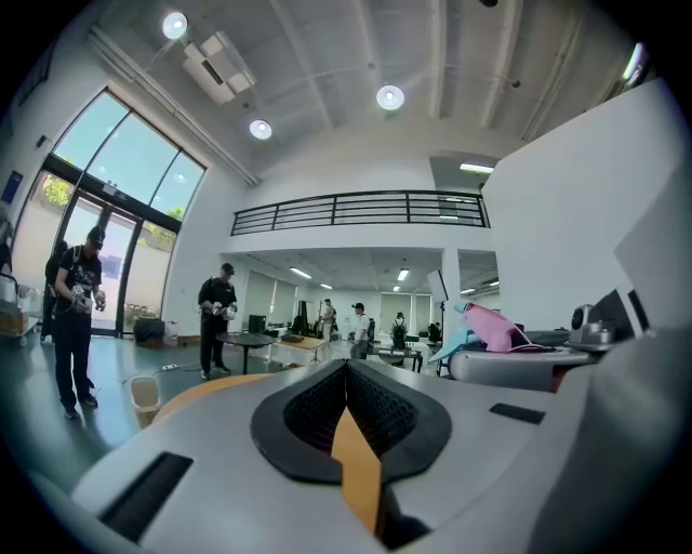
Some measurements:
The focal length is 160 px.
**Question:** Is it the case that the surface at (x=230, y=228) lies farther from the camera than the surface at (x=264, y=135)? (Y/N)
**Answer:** Y

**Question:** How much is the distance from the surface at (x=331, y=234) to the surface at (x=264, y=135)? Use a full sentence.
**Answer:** A string stretched from the surface at (x=331, y=234) to the surface at (x=264, y=135) would measure 2.62 m.

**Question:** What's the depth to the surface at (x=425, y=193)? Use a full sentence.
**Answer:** Seen from the camera, the surface at (x=425, y=193) lies at a depth of 2.52 m.

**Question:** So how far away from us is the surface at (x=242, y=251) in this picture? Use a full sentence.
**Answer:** The distance from the camera to the surface at (x=242, y=251) is 3.13 m.

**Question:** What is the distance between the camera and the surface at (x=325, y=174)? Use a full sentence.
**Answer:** The camera depth at the surface at (x=325, y=174) is 3.22 m.

